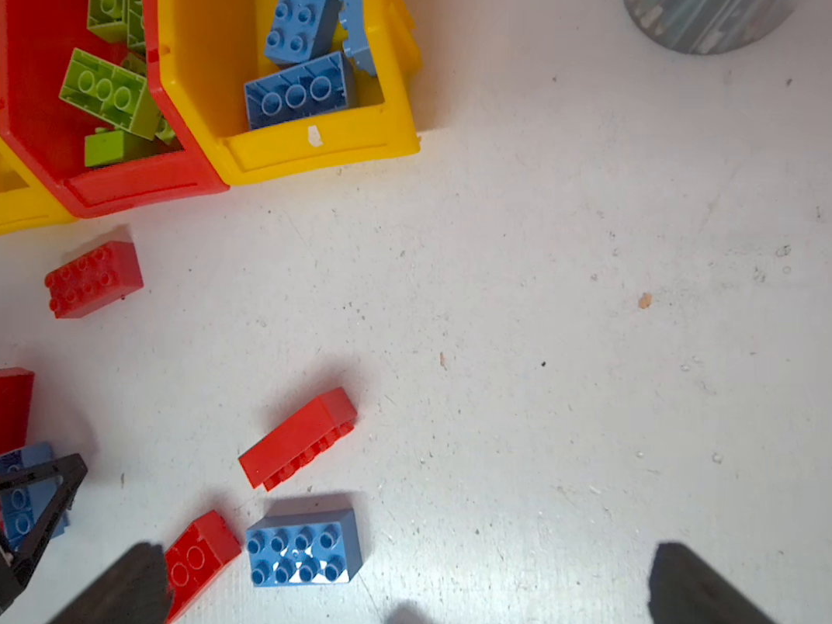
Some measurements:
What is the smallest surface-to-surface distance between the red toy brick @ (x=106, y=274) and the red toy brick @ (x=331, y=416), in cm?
14 cm
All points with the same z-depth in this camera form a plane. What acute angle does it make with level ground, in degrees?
17°
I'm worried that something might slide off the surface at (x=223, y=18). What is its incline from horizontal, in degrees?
83°
